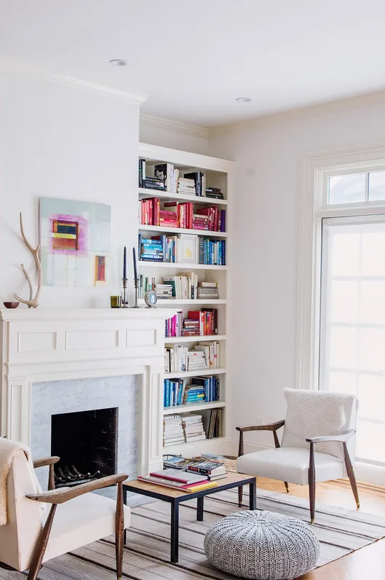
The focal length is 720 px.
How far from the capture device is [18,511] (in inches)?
124

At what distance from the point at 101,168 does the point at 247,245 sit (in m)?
1.73

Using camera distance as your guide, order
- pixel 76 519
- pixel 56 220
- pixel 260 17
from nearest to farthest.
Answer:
pixel 76 519, pixel 260 17, pixel 56 220

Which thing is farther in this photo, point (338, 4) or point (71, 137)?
point (71, 137)

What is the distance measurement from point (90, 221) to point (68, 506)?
2.37 metres

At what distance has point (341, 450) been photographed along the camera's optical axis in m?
4.96

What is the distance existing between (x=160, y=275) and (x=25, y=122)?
201 centimetres

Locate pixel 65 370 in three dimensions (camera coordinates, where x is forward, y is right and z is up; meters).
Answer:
(4.92, -0.87, -0.56)

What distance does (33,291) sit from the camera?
4.98 m

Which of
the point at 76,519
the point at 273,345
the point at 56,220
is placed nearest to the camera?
the point at 76,519

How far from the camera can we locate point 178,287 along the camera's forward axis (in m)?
6.37

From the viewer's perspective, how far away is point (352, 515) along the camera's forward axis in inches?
191

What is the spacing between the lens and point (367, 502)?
205 inches

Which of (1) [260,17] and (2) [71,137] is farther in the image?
(2) [71,137]

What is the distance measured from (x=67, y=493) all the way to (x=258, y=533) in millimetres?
1057

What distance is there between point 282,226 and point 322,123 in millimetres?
931

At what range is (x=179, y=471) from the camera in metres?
4.46

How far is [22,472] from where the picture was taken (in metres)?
3.19

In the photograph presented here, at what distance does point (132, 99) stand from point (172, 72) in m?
0.64

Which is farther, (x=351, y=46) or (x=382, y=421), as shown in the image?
(x=382, y=421)

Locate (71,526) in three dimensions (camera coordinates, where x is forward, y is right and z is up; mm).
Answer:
(3382, -577, -1127)

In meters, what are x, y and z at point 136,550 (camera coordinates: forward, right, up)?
(4.12, -0.33, -1.51)

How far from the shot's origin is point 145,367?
217 inches
